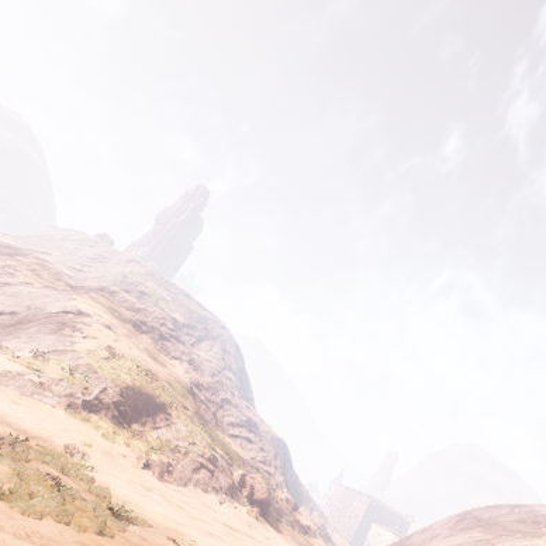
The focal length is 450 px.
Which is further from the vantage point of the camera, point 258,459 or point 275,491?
point 258,459

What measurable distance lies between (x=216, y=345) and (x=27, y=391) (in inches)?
1978

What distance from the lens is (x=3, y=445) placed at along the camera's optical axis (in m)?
16.8

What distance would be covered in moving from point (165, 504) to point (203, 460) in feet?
43.1

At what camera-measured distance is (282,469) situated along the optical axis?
6377 centimetres

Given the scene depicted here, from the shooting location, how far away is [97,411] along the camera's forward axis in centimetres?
3147

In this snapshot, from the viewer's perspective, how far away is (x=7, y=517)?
447 inches

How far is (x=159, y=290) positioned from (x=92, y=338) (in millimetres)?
38399

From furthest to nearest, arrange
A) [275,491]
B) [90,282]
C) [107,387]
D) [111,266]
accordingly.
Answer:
1. [111,266]
2. [90,282]
3. [275,491]
4. [107,387]

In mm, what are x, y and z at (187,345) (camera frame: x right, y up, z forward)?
(-12251, -11429, 69130)

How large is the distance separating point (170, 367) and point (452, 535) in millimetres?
37964

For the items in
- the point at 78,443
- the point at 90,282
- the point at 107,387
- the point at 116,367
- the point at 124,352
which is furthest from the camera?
the point at 90,282

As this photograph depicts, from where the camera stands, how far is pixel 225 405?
210 ft

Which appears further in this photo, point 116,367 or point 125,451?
point 116,367

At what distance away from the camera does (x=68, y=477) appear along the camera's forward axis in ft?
60.8

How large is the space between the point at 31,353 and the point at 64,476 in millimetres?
18103

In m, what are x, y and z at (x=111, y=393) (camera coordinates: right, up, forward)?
(-11.36, -8.99, 33.77)

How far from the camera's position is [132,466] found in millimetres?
27767

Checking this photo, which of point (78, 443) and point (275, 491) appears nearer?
point (78, 443)

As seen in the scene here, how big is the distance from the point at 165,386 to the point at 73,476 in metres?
26.1

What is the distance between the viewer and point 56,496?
14551 mm

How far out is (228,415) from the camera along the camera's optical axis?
62.7 metres

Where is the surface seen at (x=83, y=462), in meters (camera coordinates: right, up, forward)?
(-9.13, -9.51, 22.88)
